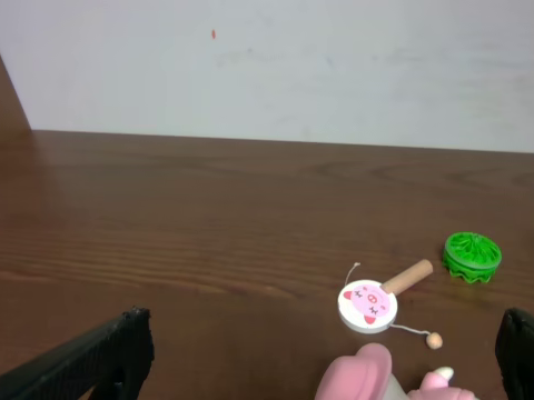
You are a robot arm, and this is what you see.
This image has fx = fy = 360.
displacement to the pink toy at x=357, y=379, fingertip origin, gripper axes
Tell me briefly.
0.021 meters right, 0.106 meters down and 0.066 meters forward in the hand's frame.
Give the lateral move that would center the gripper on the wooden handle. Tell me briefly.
0.092 meters right or so.
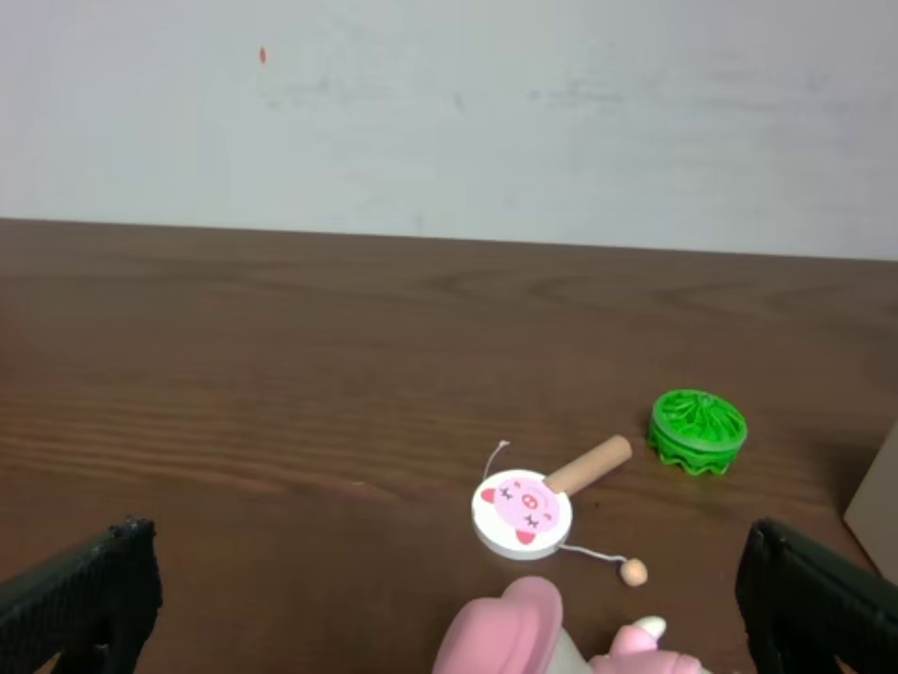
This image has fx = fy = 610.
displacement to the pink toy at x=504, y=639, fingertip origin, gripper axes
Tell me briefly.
0.021 meters right, 0.106 meters down and 0.066 meters forward in the hand's frame.
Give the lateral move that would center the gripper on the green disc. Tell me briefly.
0.145 meters right or so.
